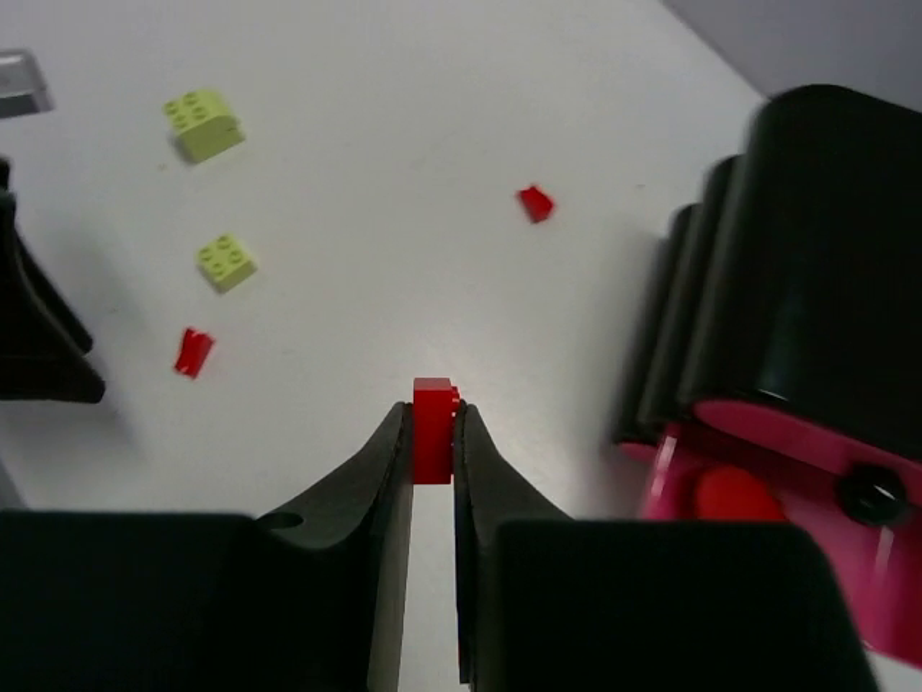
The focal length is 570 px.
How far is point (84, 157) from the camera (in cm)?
47.0
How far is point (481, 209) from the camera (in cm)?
47.6
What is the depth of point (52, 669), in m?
0.03
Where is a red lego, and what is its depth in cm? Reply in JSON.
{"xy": [196, 342], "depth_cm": 41.4}
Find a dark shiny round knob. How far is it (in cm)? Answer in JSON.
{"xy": [872, 498], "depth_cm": 26.2}
